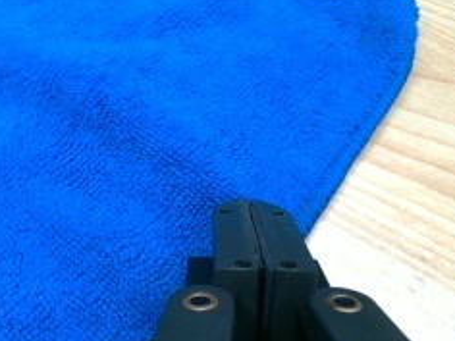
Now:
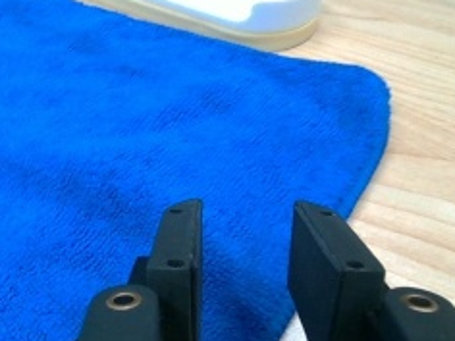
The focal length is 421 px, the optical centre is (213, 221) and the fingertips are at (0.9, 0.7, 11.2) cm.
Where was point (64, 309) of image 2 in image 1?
[43, 227]
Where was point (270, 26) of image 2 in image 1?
out of view
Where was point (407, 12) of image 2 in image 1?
out of view
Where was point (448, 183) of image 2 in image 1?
out of view
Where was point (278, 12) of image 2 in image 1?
out of view
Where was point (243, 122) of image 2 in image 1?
[252, 35]
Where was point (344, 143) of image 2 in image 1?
[363, 66]
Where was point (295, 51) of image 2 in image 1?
out of view
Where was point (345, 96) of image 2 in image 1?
[368, 13]
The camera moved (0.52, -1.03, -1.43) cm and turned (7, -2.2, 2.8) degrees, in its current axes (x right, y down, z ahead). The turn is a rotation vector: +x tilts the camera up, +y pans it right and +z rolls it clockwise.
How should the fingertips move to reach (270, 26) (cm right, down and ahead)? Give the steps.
Same point in image 1: out of view, so can't triangulate
Depth ≈ 20.6 cm
Right of the camera = (x − centre x) × depth ÷ focal length = (270 − 213) × 20.6 ÷ 421 = 2.8 cm
Down from the camera = (y − centre y) × depth ÷ focal length = (26 − 221) × 20.6 ÷ 421 = -9.5 cm
Offset = (right, down, depth) − fingertips = (2.8, -9.5, 20.6) − (0.9, 0.7, 11.2) = (1.9, -10.2, 9.4) cm
Would closing now pinch that exact spot? no
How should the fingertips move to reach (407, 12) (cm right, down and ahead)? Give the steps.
Same point in image 1: out of view, so can't triangulate
Depth ≈ 24.1 cm
Right of the camera ≈ 11.3 cm
Down from the camera ≈ -12.1 cm
Offset = (right, down, depth) − fingertips = (11.3, -12.1, 24.1) − (0.9, 0.7, 11.2) = (10.4, -12.8, 12.9) cm
Would closing now pinch that exact spot? no
